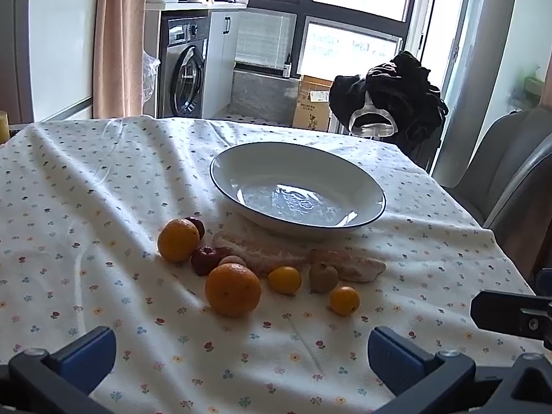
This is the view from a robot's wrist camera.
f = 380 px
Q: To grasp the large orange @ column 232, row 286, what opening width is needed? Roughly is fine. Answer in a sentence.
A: The breadth of the large orange @ column 232, row 286 is about 0.04m.
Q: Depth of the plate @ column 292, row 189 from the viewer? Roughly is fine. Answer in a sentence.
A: The distance from the camera to the plate @ column 292, row 189 is 0.48m.
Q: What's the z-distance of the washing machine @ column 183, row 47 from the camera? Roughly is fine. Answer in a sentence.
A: The washing machine @ column 183, row 47 is at a depth of 1.81m.
